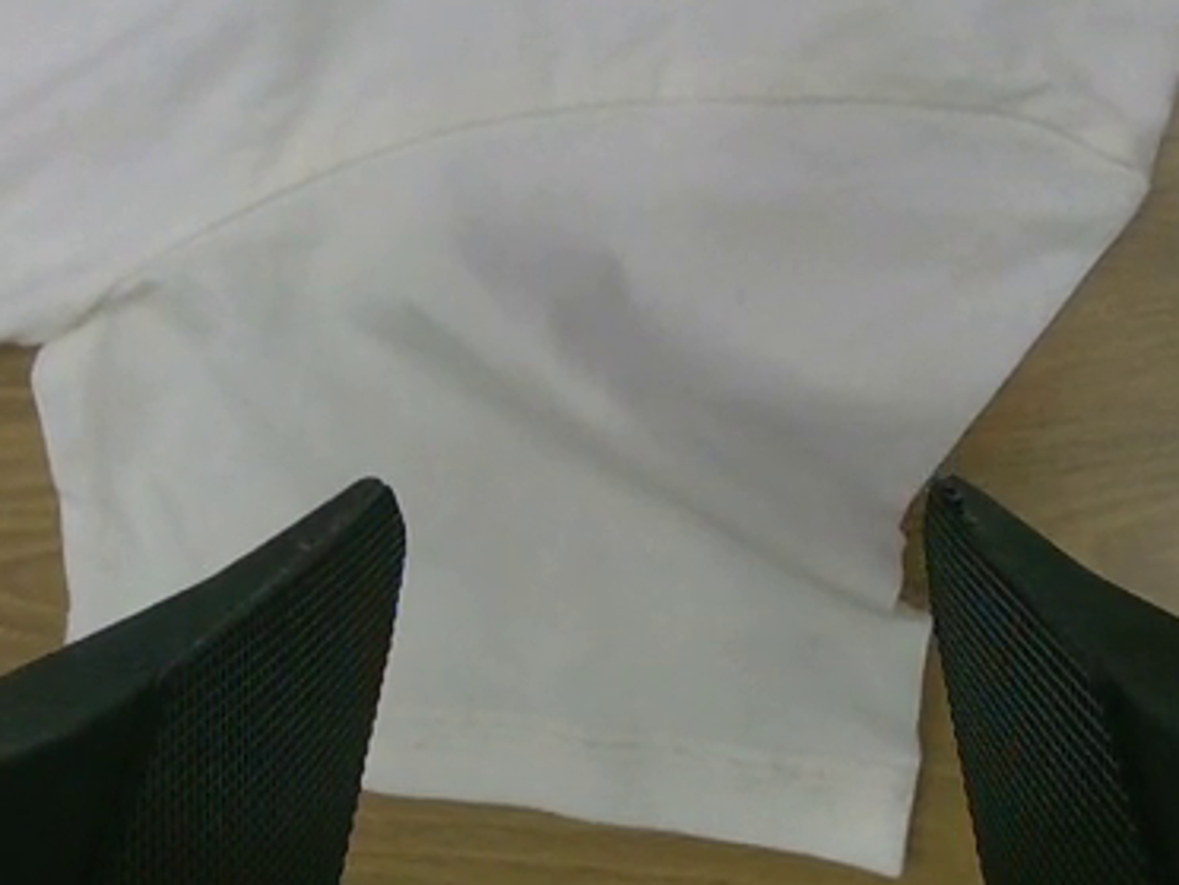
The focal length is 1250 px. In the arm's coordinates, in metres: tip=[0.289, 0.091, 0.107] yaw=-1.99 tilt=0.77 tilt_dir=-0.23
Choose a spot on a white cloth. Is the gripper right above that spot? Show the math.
White cloth: pixel (553, 52)
Where the gripper would land: (762, 389)
Offset right in the picture ≈ -0.040 m
Offset up in the picture ≈ 0.064 m
Picture right, in the arm's axes = (cos(yaw), sin(yaw)) = (cos(-1.99), sin(-1.99)) = (-0.407, -0.913)
Picture up, in the arm's axes = (-sin(yaw), cos(yaw)) = (0.913, -0.407)
Move = offset right * picture right + offset up * picture up = -0.040 * (-0.407, -0.913) + 0.064 * (0.913, -0.407) = (0.075, 0.010) m
New position = tip + move = (0.289, 0.091) + (0.075, 0.010) = (0.364, 0.101) m
Distance to move = sqrt(0.075^2 + 0.010^2) = 0.076 m
Lined up (within 0.02 m)? 0.076 >= 0.02, so no
